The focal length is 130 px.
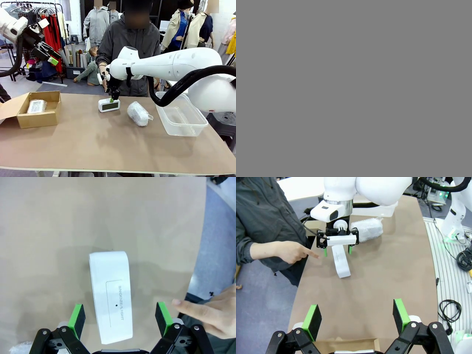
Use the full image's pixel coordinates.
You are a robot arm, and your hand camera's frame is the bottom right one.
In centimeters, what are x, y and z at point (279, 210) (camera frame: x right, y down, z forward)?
(-37.3, -28.1, 54.4)

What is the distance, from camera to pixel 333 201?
1.075 feet

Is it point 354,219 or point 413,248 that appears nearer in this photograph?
point 413,248

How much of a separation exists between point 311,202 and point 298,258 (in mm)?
2345

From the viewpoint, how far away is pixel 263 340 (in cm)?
123.2

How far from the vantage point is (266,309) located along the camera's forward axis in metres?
1.43

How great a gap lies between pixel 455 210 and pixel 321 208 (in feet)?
2.61

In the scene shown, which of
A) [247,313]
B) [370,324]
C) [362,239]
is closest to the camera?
[370,324]

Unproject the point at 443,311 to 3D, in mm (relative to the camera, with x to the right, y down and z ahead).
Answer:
(454, 227, 558)

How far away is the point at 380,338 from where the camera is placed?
43.4 centimetres

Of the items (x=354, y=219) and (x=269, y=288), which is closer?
(x=354, y=219)

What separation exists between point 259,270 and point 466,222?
3.83 metres

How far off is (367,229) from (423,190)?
2217 millimetres

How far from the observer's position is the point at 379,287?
0.53m

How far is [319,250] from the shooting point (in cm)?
63.3

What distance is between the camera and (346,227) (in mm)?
364

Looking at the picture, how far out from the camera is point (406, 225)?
681mm
